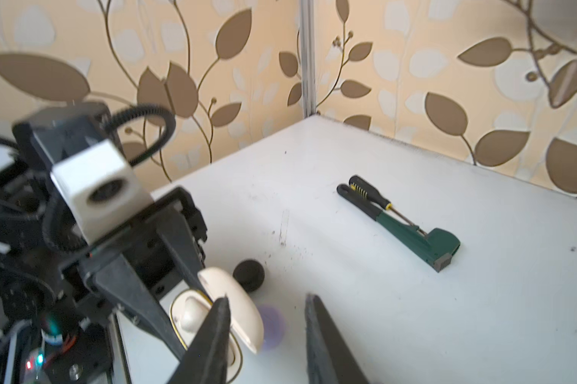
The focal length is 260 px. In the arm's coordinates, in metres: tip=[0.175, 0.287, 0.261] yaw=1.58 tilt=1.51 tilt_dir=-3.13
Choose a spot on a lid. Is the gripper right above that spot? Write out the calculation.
Lid: at (221, 284)
Where the gripper would land: below the image
Offset right in the image ≈ -0.035 m
Offset up in the image ≈ 0.047 m
Image right, in the arm's axes = (cos(yaw), sin(yaw)) = (cos(1.58), sin(1.58)) = (-0.009, 1.000)
Image up, in the arm's axes = (-sin(yaw), cos(yaw)) = (-1.000, -0.009)
Move = offset right × image right + offset up × image up = -0.035 × (-0.009, 1.000) + 0.047 × (-1.000, -0.009) = (-0.047, -0.035) m
New position = tip + move = (0.175, 0.287) + (-0.047, -0.035) = (0.128, 0.252) m
Length of the move = √((-0.047)² + (-0.035)²) = 0.059 m
Lined up (within 0.02 m)? 0.059 ≥ 0.02, so no
